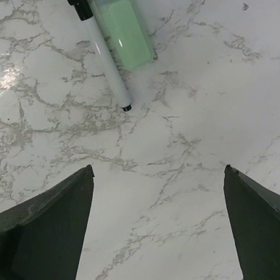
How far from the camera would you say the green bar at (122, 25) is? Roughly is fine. About 18 cm
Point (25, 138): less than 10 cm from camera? No
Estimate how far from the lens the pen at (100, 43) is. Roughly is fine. About 19 cm
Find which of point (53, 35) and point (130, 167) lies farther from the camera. Point (130, 167)
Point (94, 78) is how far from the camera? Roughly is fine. About 21 cm
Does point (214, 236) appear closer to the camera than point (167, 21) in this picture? No
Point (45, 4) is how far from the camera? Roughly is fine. About 18 cm
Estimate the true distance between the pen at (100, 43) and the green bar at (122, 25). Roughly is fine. About 2 cm
